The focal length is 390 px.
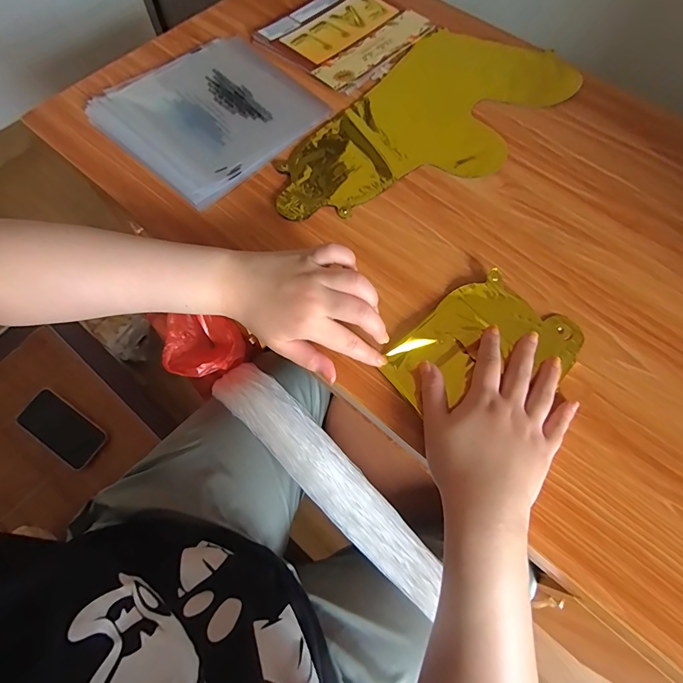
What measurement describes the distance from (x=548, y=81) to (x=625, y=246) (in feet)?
0.853

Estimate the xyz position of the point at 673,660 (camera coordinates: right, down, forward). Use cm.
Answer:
(23.6, 22.7, 27.8)

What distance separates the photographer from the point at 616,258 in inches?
16.14

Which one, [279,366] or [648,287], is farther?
[279,366]

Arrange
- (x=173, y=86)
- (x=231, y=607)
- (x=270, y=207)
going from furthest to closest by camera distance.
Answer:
1. (x=173, y=86)
2. (x=270, y=207)
3. (x=231, y=607)

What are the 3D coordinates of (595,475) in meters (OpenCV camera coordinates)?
(0.212, 0.112, 0.326)

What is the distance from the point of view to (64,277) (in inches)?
11.90

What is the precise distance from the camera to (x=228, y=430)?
1.749ft

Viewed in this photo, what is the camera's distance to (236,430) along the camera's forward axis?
535 mm

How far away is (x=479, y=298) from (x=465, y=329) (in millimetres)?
38

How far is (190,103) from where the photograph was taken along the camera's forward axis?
0.473 m

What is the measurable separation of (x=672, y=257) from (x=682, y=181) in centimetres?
11.6

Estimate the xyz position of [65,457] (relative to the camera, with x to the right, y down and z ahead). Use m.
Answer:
(-0.449, 0.189, 0.637)

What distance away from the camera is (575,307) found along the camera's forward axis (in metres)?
0.387

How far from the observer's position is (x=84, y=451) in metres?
0.642

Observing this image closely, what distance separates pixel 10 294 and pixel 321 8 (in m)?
0.549

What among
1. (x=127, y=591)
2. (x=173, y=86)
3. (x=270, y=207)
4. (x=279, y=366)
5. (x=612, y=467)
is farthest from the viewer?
(x=279, y=366)

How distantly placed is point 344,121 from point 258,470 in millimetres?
458

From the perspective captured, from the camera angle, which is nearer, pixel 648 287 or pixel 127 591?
pixel 127 591

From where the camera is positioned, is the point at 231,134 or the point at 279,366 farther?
the point at 279,366

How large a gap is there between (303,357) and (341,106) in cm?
34.1

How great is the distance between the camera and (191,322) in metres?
0.555

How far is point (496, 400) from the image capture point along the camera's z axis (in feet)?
1.037
